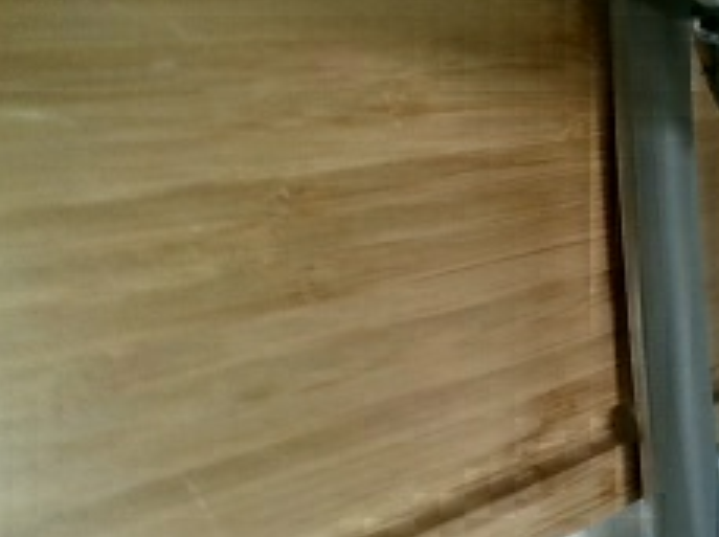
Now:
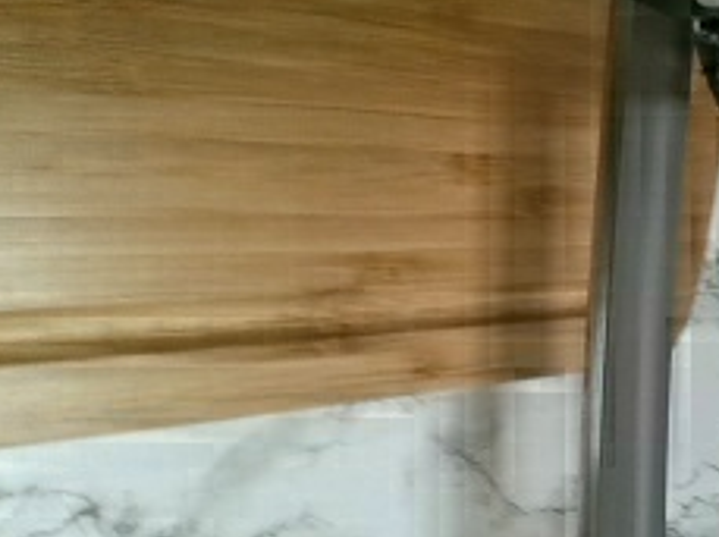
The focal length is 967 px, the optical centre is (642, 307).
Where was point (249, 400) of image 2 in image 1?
out of view
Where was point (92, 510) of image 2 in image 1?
out of view
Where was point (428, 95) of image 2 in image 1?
[577, 221]
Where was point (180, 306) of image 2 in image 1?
[400, 495]
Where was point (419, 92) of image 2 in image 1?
[568, 221]
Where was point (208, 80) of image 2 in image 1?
[393, 262]
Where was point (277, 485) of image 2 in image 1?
out of view
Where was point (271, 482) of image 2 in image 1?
out of view
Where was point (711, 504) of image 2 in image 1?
out of view
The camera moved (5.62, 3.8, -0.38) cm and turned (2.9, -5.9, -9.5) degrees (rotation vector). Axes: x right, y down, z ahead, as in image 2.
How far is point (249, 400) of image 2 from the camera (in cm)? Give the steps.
Same point in image 1: out of view, so can't triangulate
Estimated depth: about 19.6 cm
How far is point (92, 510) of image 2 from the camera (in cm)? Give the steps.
Same point in image 1: out of view, so can't triangulate
Estimated depth: about 19.8 cm
